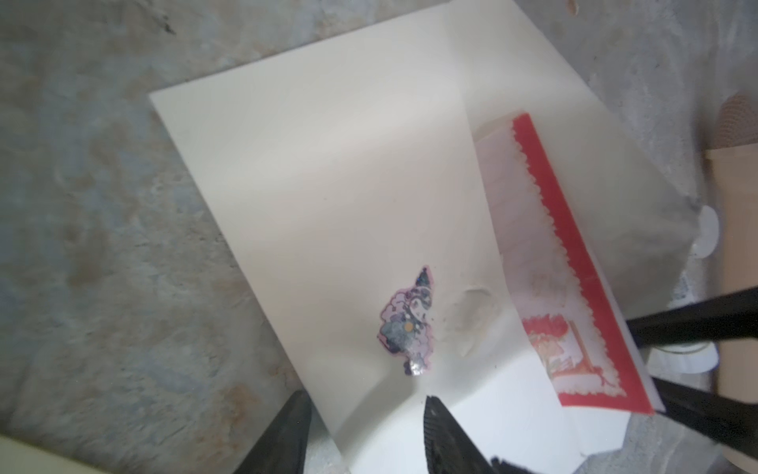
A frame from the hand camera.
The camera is 9.7 centimeters above the floor.
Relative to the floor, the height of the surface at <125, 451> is 0.0 centimeters.
